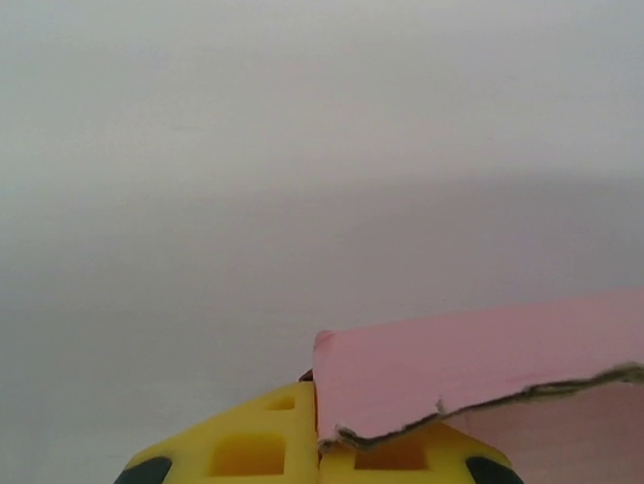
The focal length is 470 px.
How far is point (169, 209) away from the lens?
0.21 m

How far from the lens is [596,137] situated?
9.50 inches

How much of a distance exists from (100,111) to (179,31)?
0.199 feet

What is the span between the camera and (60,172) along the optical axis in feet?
0.70

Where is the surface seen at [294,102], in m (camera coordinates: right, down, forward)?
(-0.014, -0.070, 0.235)

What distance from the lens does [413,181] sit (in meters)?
0.23

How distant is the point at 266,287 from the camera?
205 mm

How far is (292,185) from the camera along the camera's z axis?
0.22m

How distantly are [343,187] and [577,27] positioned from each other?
0.17 m

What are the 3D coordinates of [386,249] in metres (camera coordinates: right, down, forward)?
(0.029, 0.003, 0.215)

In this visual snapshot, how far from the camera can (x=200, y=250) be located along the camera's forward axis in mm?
208

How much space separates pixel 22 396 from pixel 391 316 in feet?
0.51

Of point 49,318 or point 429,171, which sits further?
point 429,171

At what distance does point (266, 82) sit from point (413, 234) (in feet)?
0.35

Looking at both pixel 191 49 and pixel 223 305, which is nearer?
pixel 223 305

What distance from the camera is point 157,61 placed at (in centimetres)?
23.7

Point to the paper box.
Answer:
(519, 360)
